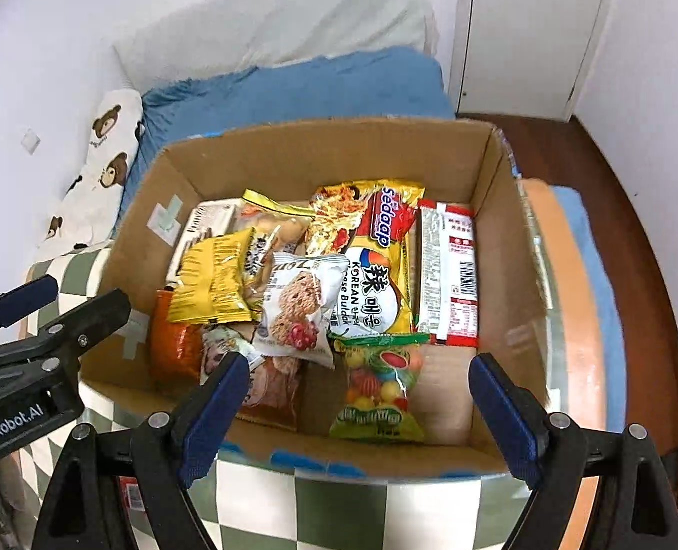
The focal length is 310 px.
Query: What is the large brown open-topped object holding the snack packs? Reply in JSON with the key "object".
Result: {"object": "cardboard box"}
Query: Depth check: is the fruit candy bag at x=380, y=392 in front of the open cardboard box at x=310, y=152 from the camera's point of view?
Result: yes
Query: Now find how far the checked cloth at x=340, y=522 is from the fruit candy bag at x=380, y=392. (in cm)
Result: 12.0
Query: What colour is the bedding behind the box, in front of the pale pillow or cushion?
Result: The bedding behind the box is blue.
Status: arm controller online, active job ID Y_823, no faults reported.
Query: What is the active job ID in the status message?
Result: The active job ID is Y_823.
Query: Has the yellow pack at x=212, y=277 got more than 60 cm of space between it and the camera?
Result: no
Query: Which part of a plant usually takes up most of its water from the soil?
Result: The roots
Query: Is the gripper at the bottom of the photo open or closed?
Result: It is open.
